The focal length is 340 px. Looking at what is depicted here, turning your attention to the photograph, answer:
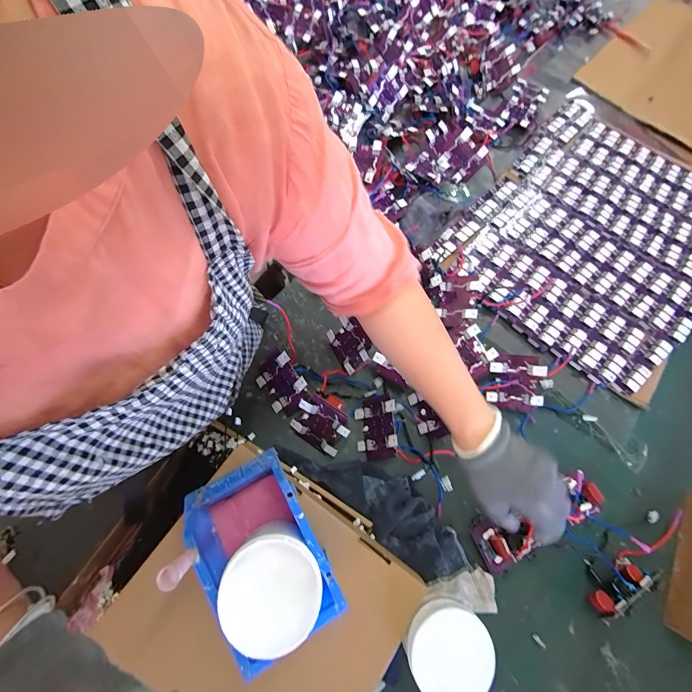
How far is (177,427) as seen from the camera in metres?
0.318

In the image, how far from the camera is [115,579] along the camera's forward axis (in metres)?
0.462

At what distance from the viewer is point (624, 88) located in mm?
1013

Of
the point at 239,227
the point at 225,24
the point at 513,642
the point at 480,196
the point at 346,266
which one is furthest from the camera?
the point at 480,196

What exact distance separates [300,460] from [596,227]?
79.4 centimetres

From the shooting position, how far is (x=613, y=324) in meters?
0.665

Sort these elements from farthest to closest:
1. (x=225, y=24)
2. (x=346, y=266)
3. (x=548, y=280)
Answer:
(x=548, y=280) > (x=346, y=266) > (x=225, y=24)

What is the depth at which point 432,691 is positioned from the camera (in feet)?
1.236

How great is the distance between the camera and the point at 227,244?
223 millimetres

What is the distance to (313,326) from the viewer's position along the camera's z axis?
0.639 meters

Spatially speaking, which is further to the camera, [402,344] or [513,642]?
[513,642]

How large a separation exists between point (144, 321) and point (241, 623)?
284 millimetres

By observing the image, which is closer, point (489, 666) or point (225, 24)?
point (225, 24)

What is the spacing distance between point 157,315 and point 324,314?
434 millimetres

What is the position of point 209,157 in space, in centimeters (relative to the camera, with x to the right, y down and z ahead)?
(-7.1, -9.7, 17.6)

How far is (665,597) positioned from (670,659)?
7.7cm

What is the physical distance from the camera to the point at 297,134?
8.03 inches

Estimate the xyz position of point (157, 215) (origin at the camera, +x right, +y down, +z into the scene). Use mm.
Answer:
(-100, -69, 180)

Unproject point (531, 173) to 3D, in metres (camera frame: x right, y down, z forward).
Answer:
(0.434, -0.404, 0.797)

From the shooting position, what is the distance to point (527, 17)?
0.995 metres

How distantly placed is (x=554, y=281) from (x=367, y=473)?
0.532 m

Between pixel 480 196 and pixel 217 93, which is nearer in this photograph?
pixel 217 93

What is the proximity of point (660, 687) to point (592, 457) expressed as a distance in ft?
1.004
